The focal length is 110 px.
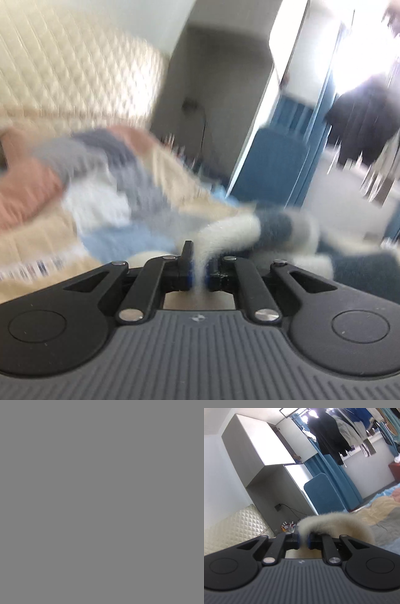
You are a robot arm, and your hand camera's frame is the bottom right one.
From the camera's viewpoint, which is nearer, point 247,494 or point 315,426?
point 315,426

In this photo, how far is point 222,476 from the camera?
3.781 ft

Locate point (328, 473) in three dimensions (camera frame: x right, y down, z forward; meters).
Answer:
(0.475, -0.585, 1.942)

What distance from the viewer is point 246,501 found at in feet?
4.359

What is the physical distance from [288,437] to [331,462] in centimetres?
98.0

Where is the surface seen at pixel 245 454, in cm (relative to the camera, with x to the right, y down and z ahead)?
(-68.3, -62.2, 112.9)

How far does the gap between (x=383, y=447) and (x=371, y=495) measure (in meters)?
0.969

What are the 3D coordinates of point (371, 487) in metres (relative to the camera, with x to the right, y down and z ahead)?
(1.302, -0.338, 1.799)

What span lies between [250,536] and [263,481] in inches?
32.54

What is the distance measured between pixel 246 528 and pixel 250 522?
84mm

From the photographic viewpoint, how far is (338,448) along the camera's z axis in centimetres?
106.6

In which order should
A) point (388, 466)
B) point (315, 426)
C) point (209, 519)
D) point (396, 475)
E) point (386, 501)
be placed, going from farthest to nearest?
point (388, 466)
point (396, 475)
point (315, 426)
point (209, 519)
point (386, 501)

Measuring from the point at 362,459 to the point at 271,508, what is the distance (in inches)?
69.22

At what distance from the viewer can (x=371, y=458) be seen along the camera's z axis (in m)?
1.612

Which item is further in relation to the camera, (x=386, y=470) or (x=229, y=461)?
(x=386, y=470)

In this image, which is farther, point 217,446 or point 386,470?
point 386,470

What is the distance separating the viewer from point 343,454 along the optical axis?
1183 mm

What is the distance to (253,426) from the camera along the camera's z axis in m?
1.206

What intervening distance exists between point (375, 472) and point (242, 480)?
7.103 ft

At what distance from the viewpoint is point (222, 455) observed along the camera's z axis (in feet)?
3.967

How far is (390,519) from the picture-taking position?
35.0 centimetres

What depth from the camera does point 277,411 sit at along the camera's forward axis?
58.49 inches

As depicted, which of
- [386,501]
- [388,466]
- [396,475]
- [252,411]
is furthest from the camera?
[388,466]
